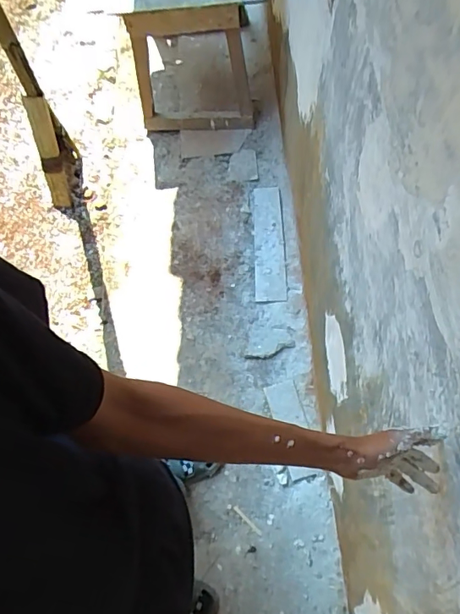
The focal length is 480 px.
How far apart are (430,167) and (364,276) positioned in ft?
1.06

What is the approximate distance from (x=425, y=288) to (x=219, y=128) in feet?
5.48

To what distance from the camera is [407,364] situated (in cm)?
74.1

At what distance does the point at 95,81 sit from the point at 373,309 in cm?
223.4

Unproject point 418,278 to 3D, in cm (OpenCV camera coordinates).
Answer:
(26.7, -4.0, 68.3)

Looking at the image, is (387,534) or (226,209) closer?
(387,534)

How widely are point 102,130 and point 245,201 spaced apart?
89.2cm

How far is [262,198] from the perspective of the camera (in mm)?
1897

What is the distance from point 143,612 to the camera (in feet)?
1.47

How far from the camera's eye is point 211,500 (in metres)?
1.45

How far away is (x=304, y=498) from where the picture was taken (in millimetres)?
1412

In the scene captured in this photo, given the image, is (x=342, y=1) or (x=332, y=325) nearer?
(x=342, y=1)

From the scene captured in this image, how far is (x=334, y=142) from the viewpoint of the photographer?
3.837ft

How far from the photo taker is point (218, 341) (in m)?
1.68

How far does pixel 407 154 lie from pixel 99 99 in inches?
85.12

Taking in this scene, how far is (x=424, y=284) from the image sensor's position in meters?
0.67

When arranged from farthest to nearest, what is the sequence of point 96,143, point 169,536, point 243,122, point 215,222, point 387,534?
point 96,143
point 243,122
point 215,222
point 387,534
point 169,536

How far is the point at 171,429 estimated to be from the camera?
1.501 ft

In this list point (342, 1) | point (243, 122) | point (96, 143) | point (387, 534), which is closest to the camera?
point (387, 534)

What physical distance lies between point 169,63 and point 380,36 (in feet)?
6.08

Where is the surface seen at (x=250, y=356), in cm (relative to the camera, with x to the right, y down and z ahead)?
(7.0, 16.8, 163.3)

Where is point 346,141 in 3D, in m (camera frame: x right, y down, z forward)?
(0.251, -0.357, 1.041)

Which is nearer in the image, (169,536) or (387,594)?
(169,536)
